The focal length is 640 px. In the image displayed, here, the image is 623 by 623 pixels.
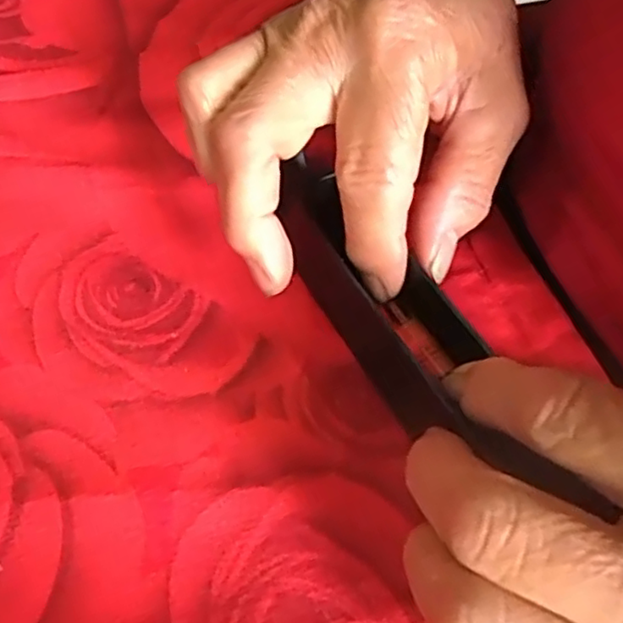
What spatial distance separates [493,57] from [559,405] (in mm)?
118

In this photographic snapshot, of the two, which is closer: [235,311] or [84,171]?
[235,311]

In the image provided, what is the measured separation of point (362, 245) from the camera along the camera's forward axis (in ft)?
0.658

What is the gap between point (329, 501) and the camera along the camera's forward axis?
192 mm

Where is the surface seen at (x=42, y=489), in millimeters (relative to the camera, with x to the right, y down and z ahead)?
(-78, 51, 177)

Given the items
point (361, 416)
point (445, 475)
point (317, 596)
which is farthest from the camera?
point (361, 416)

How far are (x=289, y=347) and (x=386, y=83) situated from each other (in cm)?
9.0

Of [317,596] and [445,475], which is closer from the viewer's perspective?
[445,475]

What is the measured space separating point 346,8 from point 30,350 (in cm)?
14.8

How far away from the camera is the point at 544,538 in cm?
13.4

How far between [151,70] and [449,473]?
0.230 meters

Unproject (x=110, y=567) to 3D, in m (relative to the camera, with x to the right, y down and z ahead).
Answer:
(-0.055, 0.069, 0.172)

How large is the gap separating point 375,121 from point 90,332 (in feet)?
0.381

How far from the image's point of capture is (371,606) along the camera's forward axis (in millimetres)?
178

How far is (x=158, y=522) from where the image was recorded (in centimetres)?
17.9

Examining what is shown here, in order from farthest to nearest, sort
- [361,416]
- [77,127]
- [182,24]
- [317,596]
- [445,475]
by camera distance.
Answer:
1. [182,24]
2. [77,127]
3. [361,416]
4. [317,596]
5. [445,475]

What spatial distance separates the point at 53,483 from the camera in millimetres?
179

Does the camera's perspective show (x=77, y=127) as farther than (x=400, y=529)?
Yes

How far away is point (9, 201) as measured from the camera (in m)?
0.236

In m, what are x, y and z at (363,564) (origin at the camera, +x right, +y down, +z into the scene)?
(0.013, 0.068, 0.184)

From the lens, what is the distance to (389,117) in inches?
7.20

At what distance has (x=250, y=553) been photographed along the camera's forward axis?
0.181 metres

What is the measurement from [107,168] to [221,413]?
0.116 m
